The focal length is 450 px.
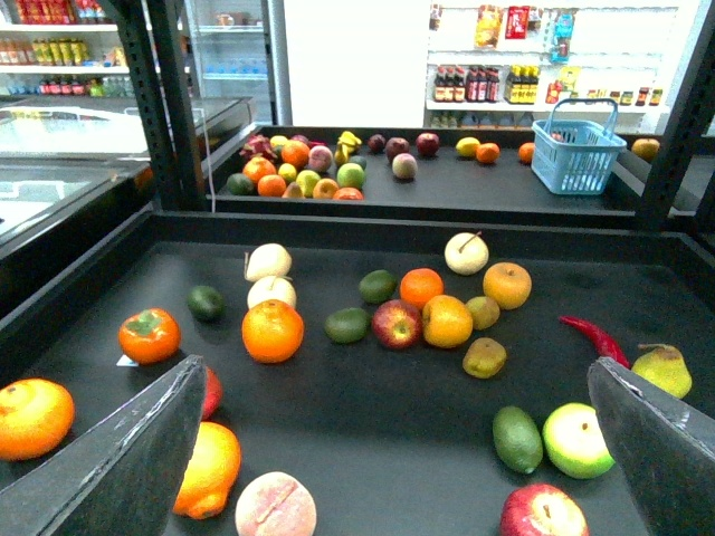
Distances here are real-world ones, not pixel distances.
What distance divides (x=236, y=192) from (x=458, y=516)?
1107 mm

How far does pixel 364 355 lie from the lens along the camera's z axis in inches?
28.51

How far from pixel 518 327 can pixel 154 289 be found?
70.3cm

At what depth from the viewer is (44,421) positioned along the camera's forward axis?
54.0cm

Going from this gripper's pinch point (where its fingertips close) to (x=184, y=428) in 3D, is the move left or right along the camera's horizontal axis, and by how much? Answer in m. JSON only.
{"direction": "left", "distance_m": 0.043}

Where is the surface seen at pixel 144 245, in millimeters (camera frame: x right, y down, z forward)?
(-486, -65, 1011)

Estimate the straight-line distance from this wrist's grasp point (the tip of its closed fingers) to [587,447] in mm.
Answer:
518

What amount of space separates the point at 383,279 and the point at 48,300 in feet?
1.90

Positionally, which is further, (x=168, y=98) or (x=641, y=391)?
(x=168, y=98)

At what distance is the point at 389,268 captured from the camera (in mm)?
954

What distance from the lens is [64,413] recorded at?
1.850ft

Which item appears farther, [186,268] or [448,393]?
[186,268]

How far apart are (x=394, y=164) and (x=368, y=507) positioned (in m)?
1.17

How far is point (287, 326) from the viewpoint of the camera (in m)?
0.69

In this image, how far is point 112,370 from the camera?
699 mm

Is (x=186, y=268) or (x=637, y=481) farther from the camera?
(x=186, y=268)

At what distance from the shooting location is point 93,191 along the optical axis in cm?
101.3

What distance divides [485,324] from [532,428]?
0.24m

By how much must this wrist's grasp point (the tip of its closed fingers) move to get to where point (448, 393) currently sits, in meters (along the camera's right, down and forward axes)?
(0.126, 0.154, 0.553)

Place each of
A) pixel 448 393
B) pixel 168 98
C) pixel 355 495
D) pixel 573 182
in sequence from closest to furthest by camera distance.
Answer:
1. pixel 355 495
2. pixel 448 393
3. pixel 168 98
4. pixel 573 182

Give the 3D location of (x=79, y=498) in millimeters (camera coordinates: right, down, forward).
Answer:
(-39, 32, 62)

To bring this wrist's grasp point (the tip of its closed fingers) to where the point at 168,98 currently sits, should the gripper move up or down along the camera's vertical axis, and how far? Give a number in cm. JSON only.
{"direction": "up", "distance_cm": 38.9}

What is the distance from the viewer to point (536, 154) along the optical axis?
1.51 metres

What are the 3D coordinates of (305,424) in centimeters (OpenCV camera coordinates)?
(-7.2, 20.8, 61.0)

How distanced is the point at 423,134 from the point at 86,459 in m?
1.78

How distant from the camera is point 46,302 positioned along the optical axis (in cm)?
73.7

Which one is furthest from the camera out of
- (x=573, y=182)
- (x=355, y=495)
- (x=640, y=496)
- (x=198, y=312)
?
(x=573, y=182)
